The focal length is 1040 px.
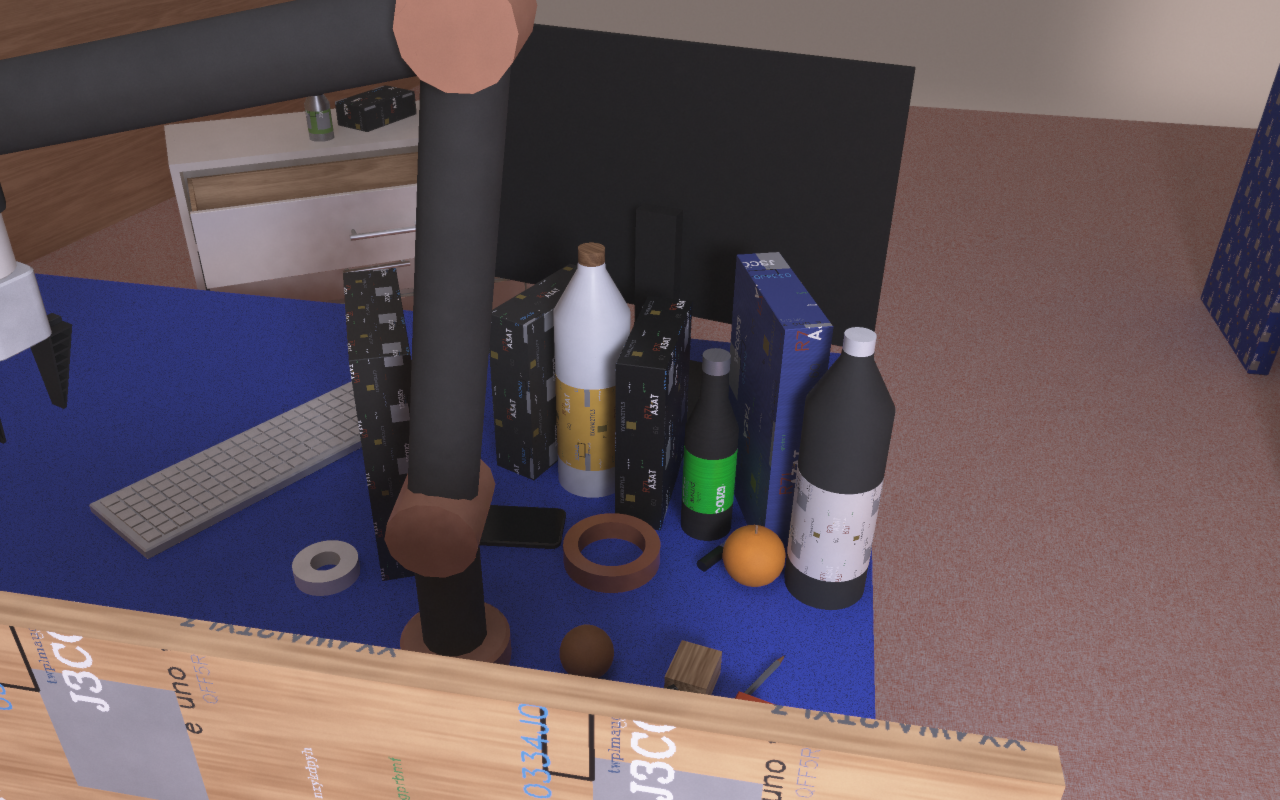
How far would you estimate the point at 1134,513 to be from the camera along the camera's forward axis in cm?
240.2

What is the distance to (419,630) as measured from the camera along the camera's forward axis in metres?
1.026

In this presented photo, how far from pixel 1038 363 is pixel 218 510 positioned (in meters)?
2.432

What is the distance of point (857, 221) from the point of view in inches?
49.05

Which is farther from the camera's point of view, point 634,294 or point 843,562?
point 634,294

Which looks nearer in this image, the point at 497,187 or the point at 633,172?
the point at 497,187

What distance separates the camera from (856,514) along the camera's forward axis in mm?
1043

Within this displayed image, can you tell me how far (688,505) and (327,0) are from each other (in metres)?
0.682

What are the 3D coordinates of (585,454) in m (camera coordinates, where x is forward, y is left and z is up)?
(1.236, 0.065, -0.065)

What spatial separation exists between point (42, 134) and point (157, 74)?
0.106 meters

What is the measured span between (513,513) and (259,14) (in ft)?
2.185

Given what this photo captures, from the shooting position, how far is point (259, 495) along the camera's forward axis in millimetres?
1248

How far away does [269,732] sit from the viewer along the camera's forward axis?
1.595 feet

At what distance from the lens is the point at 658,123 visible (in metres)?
1.282

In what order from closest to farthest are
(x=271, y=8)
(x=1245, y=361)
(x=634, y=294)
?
(x=271, y=8)
(x=634, y=294)
(x=1245, y=361)

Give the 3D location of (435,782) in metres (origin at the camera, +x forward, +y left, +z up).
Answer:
(0.484, 0.095, -0.179)

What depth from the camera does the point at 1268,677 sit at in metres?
1.978
